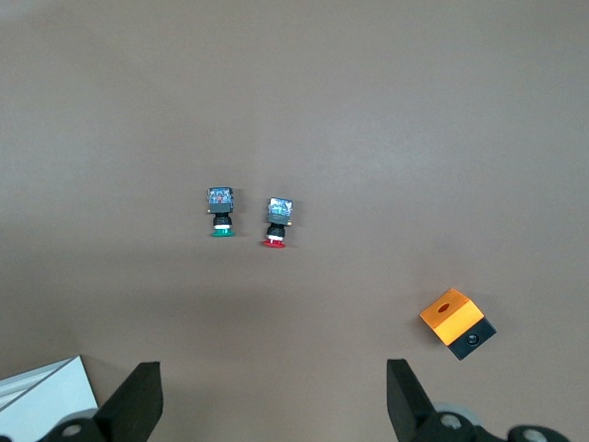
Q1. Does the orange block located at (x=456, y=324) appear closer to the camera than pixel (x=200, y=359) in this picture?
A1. yes

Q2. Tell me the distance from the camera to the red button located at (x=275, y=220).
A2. about 23.9 inches

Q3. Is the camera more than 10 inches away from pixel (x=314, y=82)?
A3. yes

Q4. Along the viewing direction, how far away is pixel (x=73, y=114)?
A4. about 24.9 inches

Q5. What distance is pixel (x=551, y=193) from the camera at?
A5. about 24.2 inches

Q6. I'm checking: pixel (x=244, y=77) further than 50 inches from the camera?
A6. no

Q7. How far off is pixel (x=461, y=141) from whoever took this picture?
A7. about 24.2 inches

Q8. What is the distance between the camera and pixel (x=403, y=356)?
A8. about 25.4 inches

